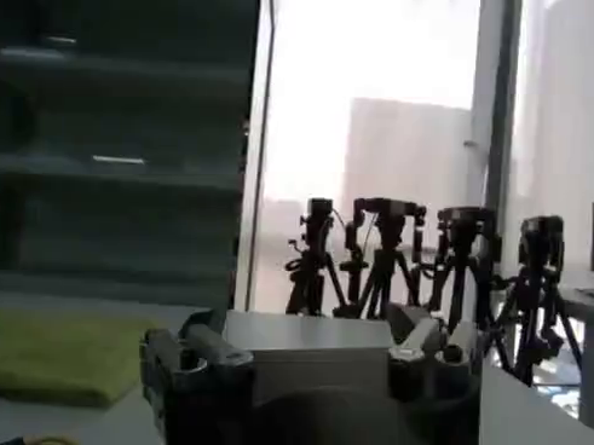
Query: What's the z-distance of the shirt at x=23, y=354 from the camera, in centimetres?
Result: 45.3 centimetres.
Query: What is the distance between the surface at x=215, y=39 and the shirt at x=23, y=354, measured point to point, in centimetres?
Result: 147.8 centimetres.
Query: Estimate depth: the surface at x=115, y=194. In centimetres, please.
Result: 156.4 centimetres.
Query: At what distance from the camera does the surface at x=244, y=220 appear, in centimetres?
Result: 115.8 centimetres.
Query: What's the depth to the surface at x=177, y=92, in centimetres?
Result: 143.8 centimetres.
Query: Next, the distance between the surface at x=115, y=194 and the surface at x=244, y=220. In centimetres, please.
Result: 69.9 centimetres.
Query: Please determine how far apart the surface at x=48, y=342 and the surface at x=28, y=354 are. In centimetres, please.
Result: 4.7 centimetres.
